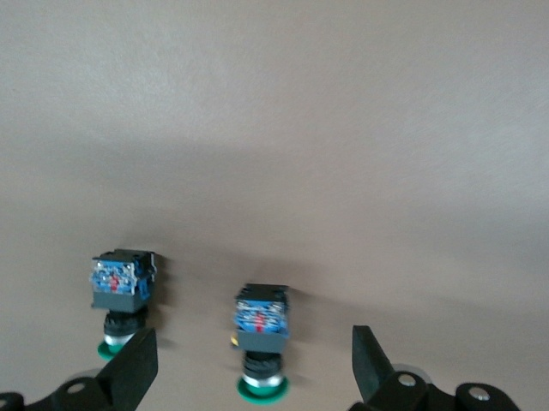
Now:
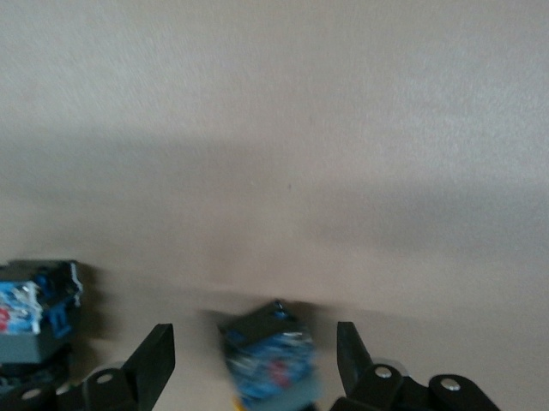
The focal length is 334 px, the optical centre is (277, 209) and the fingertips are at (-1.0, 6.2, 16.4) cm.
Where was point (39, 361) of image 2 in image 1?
[133, 312]
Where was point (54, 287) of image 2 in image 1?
[143, 267]
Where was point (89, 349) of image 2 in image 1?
[157, 311]
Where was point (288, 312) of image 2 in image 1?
[284, 294]
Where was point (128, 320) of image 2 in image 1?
[182, 293]
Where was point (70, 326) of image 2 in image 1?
[149, 294]
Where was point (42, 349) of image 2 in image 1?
[135, 305]
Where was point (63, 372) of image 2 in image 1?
[142, 322]
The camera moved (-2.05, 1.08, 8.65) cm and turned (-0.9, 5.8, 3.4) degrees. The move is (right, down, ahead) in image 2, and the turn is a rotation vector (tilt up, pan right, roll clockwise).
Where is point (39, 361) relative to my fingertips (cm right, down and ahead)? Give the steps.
Match in image 1: (133, 312)
Lens distortion: small
Corrected for the turn = (133, 312) rotated by (0.9, -5.8, -3.4) degrees = (98, 321)
Parallax in x = 98 - 39 = 59 px
Pixels from centre = 98 - 277 = -179 px
Depth = (focal length * move right - pixels from centre * move ahead) / parallax = (334 * (-2.05) - (-179) * 8.65) / 59 = (-684.7 - (-1548.35)) / 59 = 863.65 / 59 = 14.6 cm
Right of the camera: about -10.5 cm
Down from the camera: about 6.8 cm
Offset = (right, down, depth) - fingertips = (-10.5, 6.8, 14.6) - (-1.0, 6.2, 16.4) = (-9.5, 0.6, -1.8) cm
Between the fingers? no
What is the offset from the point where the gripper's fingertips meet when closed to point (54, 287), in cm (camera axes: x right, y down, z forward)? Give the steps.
Match in image 1: (143, 267)
Lens distortion: small
Corrected for the turn = (143, 267) rotated by (0.9, -5.8, -3.4) degrees = (106, 273)
Parallax in x = 106 - 54 = 52 px
Pixels from centre = 106 - 277 = -171 px
Depth = (focal length * move right - pixels from centre * move ahead) / parallax = (334 * (-2.05) - (-171) * 8.65) / 52 = (-684.7 - (-1479.15)) / 52 = 794.45 / 52 = 15.3 cm
Right of the camera = (x - centre x) * depth / focal length = (54 - 277) * 15.3 / 334 = -10.2 cm
Down from the camera = (y - centre y) * depth / focal length = (287 - 209) * 15.3 / 334 = 3.6 cm
Offset = (right, down, depth) - fingertips = (-10.2, 3.6, 15.3) - (-1.0, 6.2, 16.4) = (-9.2, -2.6, -1.1) cm
Between the fingers? no
